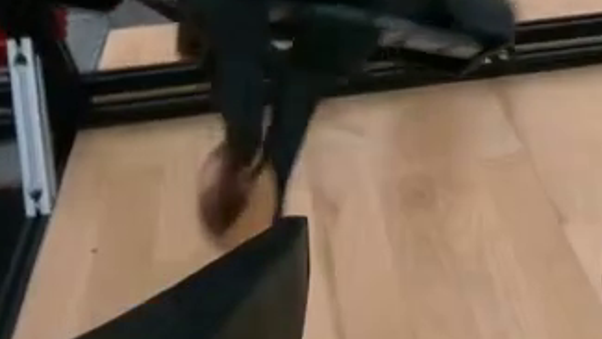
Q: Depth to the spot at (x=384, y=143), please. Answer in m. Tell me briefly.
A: The spot at (x=384, y=143) is at a depth of 0.559 m.
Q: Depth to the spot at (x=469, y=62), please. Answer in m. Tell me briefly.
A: The spot at (x=469, y=62) is at a depth of 0.249 m.
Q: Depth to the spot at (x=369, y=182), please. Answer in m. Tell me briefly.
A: The spot at (x=369, y=182) is at a depth of 0.527 m.
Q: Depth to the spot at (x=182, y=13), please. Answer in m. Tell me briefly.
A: The spot at (x=182, y=13) is at a depth of 0.203 m.
